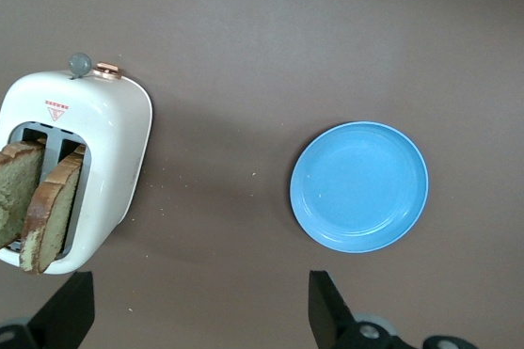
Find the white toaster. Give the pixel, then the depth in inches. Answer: column 102, row 127, 14.6 inches
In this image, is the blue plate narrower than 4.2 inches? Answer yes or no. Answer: No.
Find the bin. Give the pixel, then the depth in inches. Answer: This photo doesn't show any bin.
